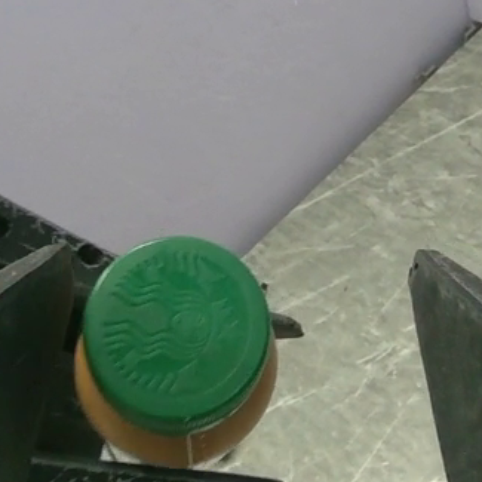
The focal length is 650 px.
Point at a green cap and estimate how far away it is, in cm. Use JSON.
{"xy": [175, 325], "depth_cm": 13.0}
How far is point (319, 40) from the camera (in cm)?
76.0
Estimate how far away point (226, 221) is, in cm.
78.4
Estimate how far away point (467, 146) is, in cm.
74.6
